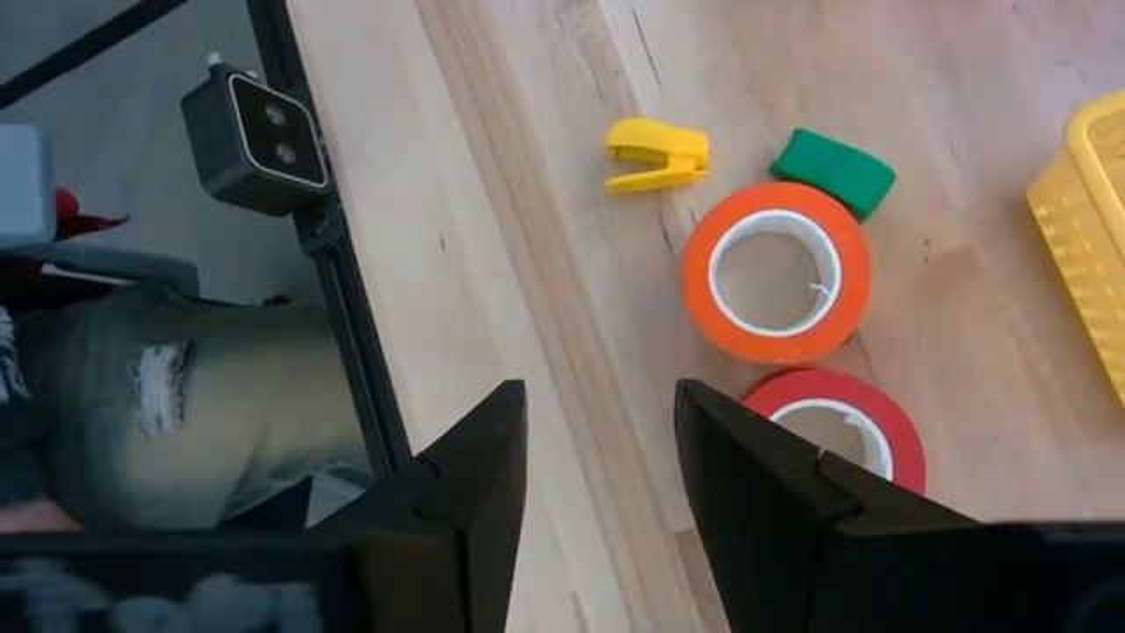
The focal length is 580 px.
width of the orange tape roll @ x=776, y=208 in scene (centimeters) ... 6.0
